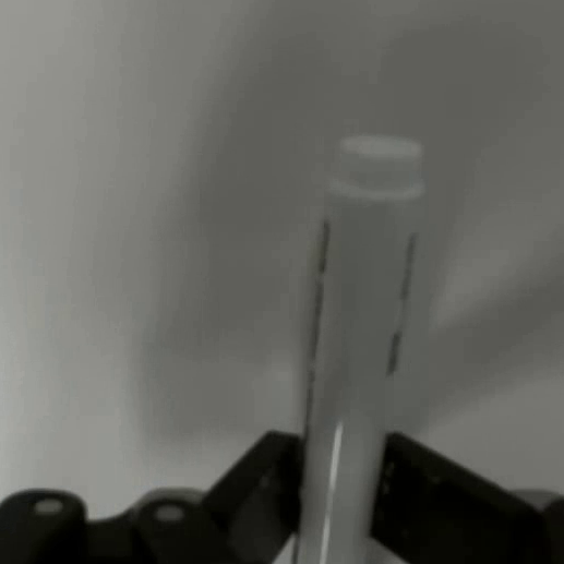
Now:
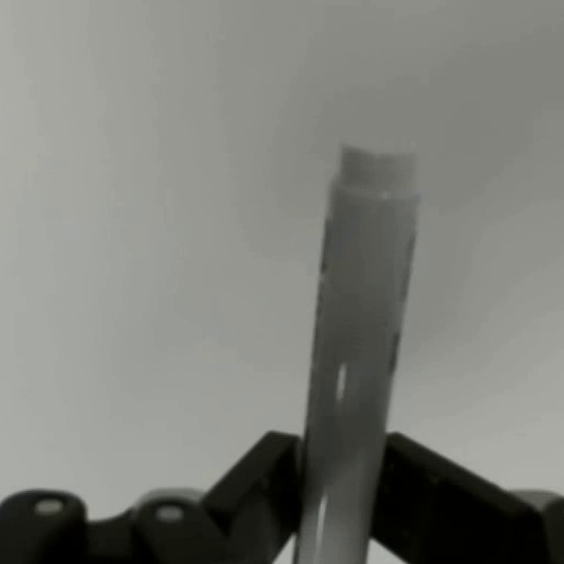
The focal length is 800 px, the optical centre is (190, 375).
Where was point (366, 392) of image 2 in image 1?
moved
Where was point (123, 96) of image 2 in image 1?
out of view
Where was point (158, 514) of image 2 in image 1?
on the gripper
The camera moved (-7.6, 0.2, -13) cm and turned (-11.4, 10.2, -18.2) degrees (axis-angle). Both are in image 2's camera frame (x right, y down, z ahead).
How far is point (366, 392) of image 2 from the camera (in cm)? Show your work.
Same point in image 1: it moved, so can't triangulate
Depth: about 14.8 cm
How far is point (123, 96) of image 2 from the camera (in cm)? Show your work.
Same point in image 1: out of view, so can't triangulate
Depth: about 26.2 cm
